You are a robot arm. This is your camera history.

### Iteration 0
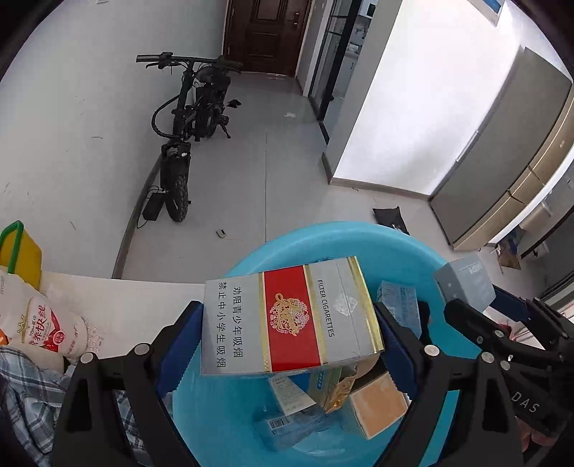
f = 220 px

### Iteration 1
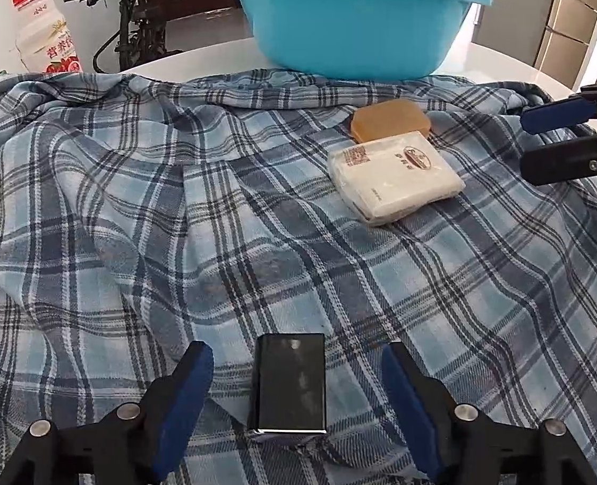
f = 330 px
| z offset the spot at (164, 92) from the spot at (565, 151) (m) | 0.15 |
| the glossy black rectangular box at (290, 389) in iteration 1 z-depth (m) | 0.11 |
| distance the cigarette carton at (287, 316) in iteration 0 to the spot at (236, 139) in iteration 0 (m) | 1.83 |
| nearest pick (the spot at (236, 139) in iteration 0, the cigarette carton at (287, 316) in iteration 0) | cigarette carton at (287, 316) in iteration 0 |
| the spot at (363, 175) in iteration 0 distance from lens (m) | 1.47 |
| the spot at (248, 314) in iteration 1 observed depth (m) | 0.16 |
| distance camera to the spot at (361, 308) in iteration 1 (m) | 0.16 |
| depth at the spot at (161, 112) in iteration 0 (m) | 1.18 |
